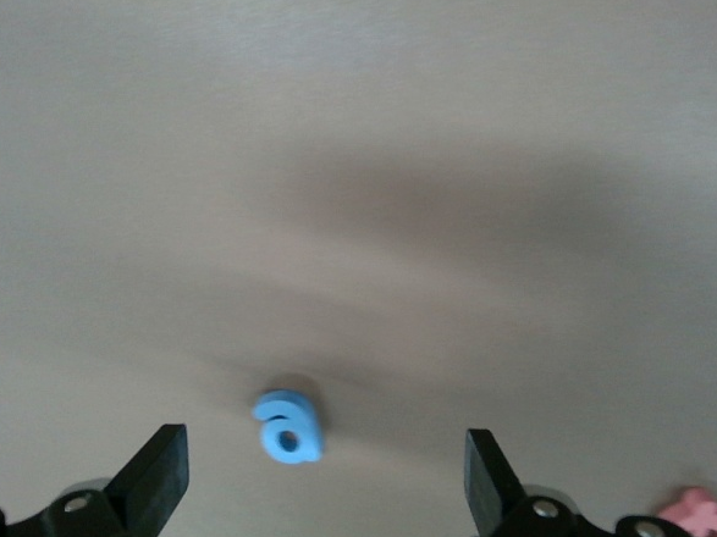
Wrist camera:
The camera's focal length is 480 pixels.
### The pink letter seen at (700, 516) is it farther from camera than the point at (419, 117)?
yes

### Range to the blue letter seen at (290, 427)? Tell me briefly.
Around 20.2cm.

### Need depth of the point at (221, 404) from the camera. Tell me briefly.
21.1cm, roughly.

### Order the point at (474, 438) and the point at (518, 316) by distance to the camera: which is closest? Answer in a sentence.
The point at (474, 438) sits closer.

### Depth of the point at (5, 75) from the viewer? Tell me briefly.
Looks like 17.5cm.

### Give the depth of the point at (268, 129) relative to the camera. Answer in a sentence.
Its depth is about 17.0cm.

